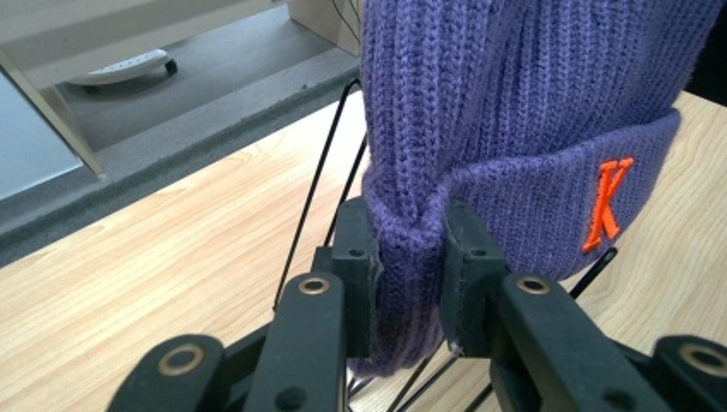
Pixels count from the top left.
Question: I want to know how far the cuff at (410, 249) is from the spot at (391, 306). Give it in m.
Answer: 0.017 m

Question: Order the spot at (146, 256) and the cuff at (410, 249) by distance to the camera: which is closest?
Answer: the cuff at (410, 249)

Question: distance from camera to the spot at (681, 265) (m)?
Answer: 0.327 m

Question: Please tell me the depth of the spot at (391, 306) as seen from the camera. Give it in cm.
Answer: 9.2 cm

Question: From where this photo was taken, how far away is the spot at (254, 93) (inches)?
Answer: 61.0 in

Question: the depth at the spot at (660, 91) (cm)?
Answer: 12.6 cm

